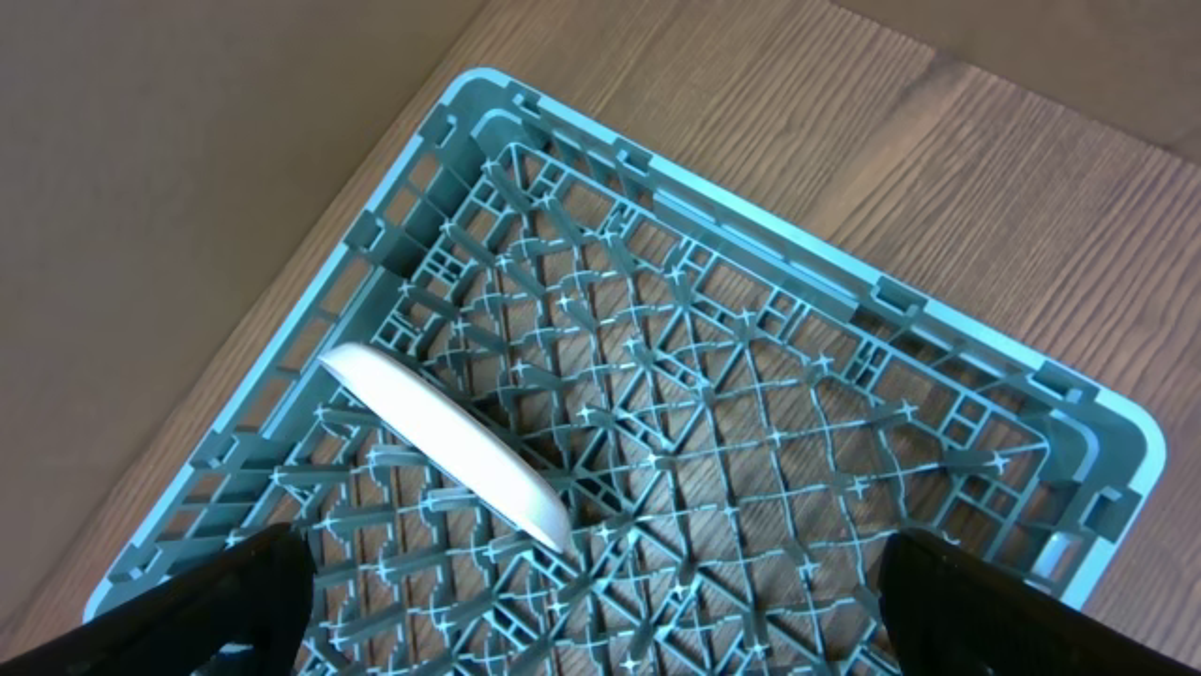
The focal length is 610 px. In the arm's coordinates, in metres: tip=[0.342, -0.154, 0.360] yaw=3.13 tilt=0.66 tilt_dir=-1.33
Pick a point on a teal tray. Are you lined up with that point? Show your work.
Teal tray: pixel (760, 410)
Where the gripper would land if it went straight down: (691, 483)
Offset right in the picture ≈ 0.051 m
Offset up in the picture ≈ 0.053 m
Picture right, in the arm's axes = (cos(yaw), sin(yaw)) = (cos(3.13), sin(3.13)) = (-1.000, 0.012)
Picture up, in the arm's axes = (-sin(yaw), cos(yaw)) = (-0.012, -1.000)
Move = offset right · picture right + offset up · picture up = 0.051 · (-1.000, 0.012) + 0.053 · (-0.012, -1.000) = (-0.052, -0.052) m
New position = tip + move = (0.342, -0.154) + (-0.052, -0.052) = (0.290, -0.206) m
Distance to move = √((-0.052)² + (-0.052)²) = 0.074 m
Lined up (within 0.02 m)? 0.074 ≥ 0.02, so no
